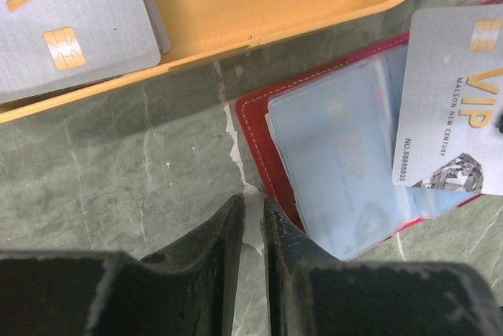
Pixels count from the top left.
- If I push the silver plastic VIP credit card near (465, 98) from its right side, will it move away from the centre or toward the centre of the photo?
- Toward the centre
- As the wrist camera sees it, which direction, right or left, takes the gripper away from contact with the silver plastic VIP credit card near (465, 98)?
- Left
